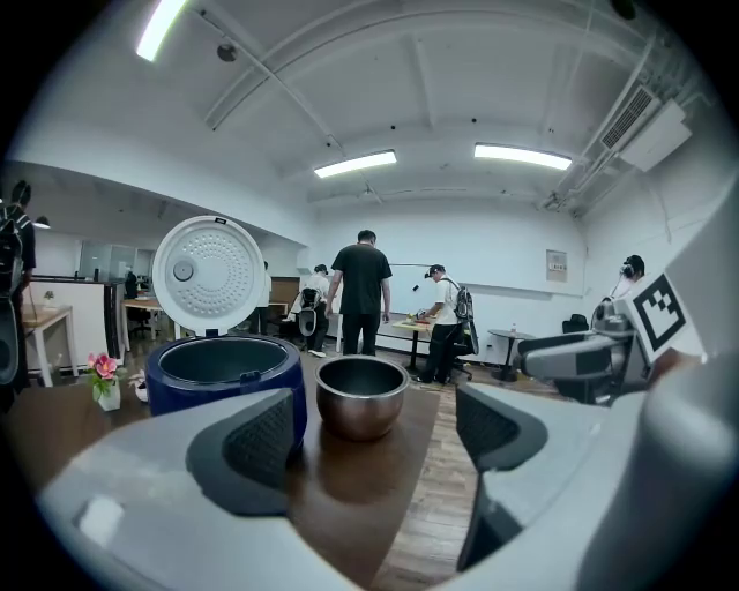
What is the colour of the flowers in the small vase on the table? Pink
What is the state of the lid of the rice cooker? Open
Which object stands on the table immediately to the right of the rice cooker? A metallic inner pot stands immediately to the right of the rice cooker.
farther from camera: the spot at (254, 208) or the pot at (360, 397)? Measured from the camera, the farther of the spot at (254, 208) and the pot at (360, 397) is the spot at (254, 208).
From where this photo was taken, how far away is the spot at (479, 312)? The camera is separated from the spot at (479, 312) by 271.9cm.
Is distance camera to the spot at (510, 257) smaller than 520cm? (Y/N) Y
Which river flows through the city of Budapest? The Danube flows through the city of Budapest.
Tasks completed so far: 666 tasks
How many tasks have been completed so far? A total of 666 tasks have been completed so far.
